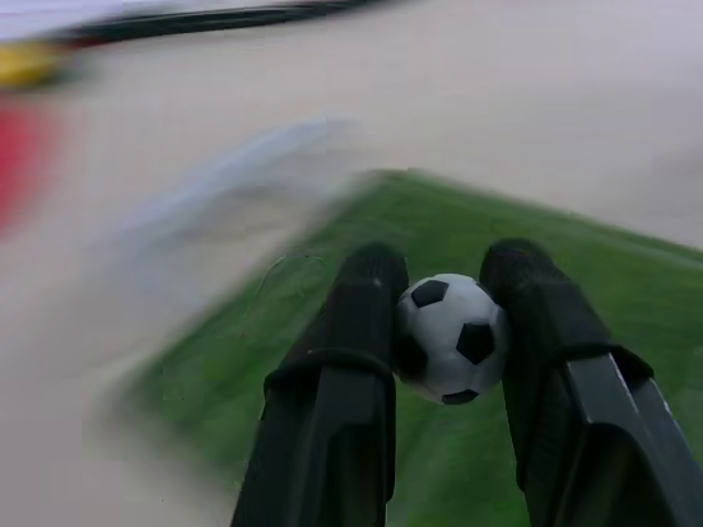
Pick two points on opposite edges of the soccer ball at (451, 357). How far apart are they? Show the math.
Real span: about 2.1 cm
Opposite edges: (450, 404), (455, 274)
Apparent span = sqrt((455 - 450)^2 + (404 - 274)^2) = 130 px
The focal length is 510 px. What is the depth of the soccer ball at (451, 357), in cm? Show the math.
Distance from the camera = focal length * real span / apparent span = 510 * 2.1 / 130 = 8.2 cm
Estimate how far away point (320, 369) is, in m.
0.064
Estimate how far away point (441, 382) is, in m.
0.077
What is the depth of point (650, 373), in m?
0.066
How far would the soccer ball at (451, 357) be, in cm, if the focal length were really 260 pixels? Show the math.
Distance from the camera = focal length * real span / apparent span = 260 * 2.1 / 130 = 4.2 cm
